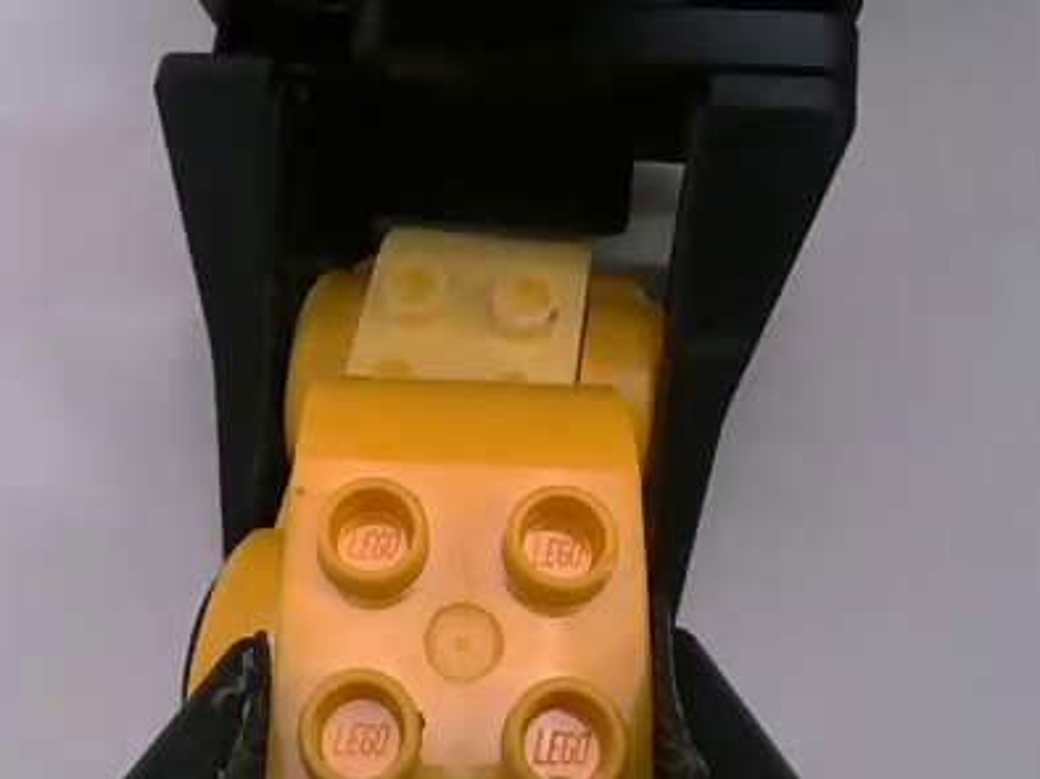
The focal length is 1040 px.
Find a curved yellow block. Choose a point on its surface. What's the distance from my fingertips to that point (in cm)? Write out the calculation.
Where the fingertips would meet: pixel (429, 701), depth ≈ 9.5 cm
Curved yellow block: pixel (463, 595), depth ≈ 9.0 cm
Forward = object depth - fingertip depth = 9.0 - 9.5 = -0.5 cm
Right of the fingertips ≈ 0.3 cm
Down from the fingertips ≈ -1.1 cm
Straight-line distance = √(forward² + right² + down²) = √((-0.5)² + 0.3² + (-1.1)²) = 1.2 cm
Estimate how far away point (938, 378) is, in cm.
18.9
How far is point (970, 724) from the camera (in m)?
0.15
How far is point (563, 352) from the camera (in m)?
0.14
